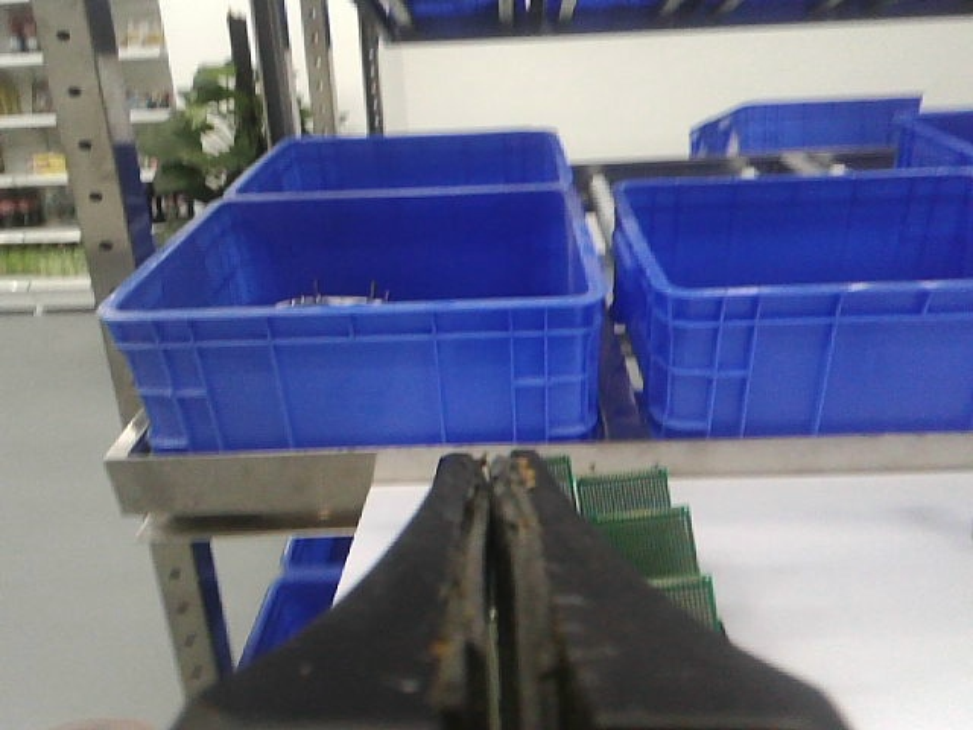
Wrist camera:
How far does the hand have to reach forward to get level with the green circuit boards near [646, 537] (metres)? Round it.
The green circuit boards near [646, 537]: 0.28 m.

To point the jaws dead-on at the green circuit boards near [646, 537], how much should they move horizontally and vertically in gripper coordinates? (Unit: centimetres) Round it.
The gripper should go 10 cm right and 20 cm down.

